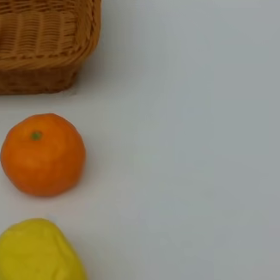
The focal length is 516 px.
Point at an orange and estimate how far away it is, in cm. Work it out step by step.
Location: (42, 154)
Opposite edges: (10, 179), (78, 133)
Span in pixels = sqrt((78 - 10)^2 + (179 - 133)^2) = 82 px
True span ≈ 6.9 cm
Depth = focal length * true span / span in pixels = 516 * 6.9 / 82 = 43.4 cm
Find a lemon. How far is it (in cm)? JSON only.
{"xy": [39, 272], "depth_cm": 34.6}
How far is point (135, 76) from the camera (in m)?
0.555
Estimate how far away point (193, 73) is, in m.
0.551
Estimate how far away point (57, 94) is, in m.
0.545
